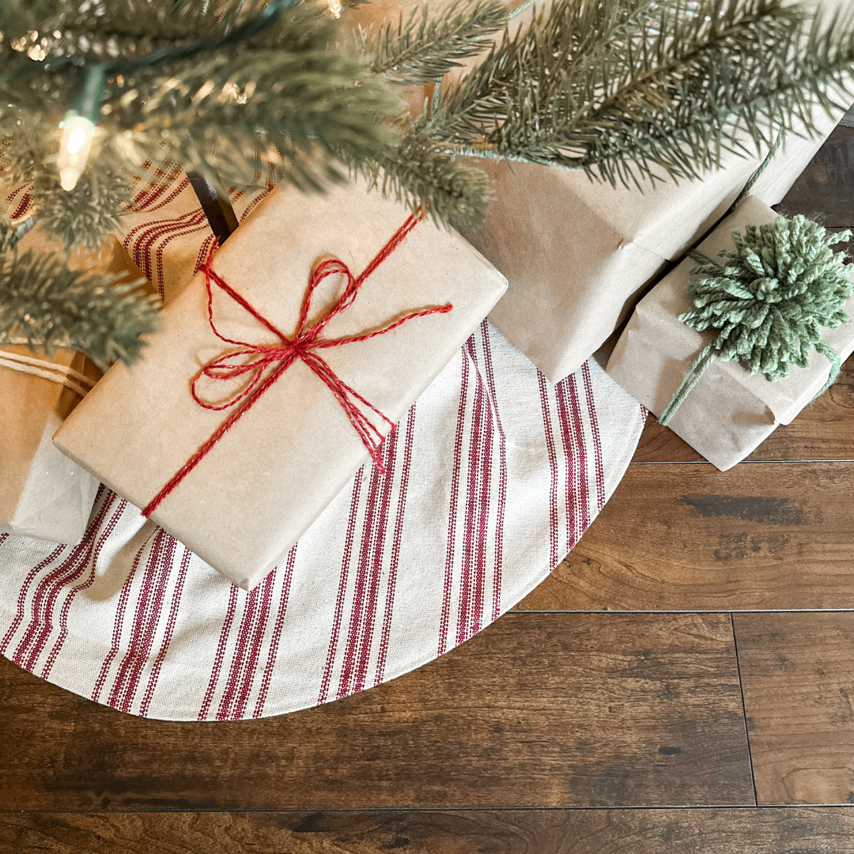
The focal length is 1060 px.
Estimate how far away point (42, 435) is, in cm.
74.6
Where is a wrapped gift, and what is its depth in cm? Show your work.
Position in the image: (280, 371)
Edges: (140, 508), (437, 227)
Span in the image = √((437 − 140)² + (508 − 227)²) = 409 px
Physical span ≈ 28.0 cm
Depth = focal length × physical span / span in the image = 1060 × 28.0 / 409 = 72.6 cm
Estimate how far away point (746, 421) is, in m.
0.818
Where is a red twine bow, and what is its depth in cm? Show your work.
Position in the image: (289, 354)
Edges: (142, 511), (419, 219)
Span in the image = √((419 − 142)² + (511 − 219)²) = 402 px
Physical span ≈ 27.5 cm
Depth = focal length × physical span / span in the image = 1060 × 27.5 / 402 = 72.5 cm
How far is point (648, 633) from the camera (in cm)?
86.9
